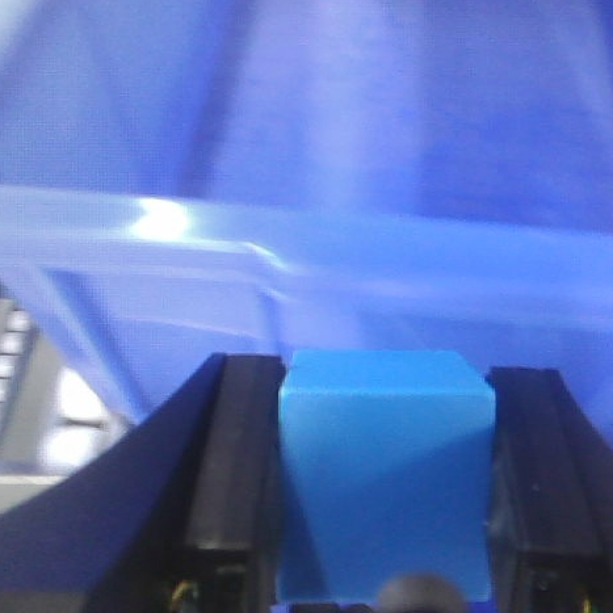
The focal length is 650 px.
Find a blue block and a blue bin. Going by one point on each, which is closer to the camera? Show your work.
Blue block: at (385, 477), depth ≈ 10.1 cm
Blue bin: at (382, 265), depth ≈ 17.8 cm
Depths: 10.1 < 17.8
Answer: blue block
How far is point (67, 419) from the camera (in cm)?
32.8
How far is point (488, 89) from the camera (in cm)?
48.3
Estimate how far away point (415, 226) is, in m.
0.187
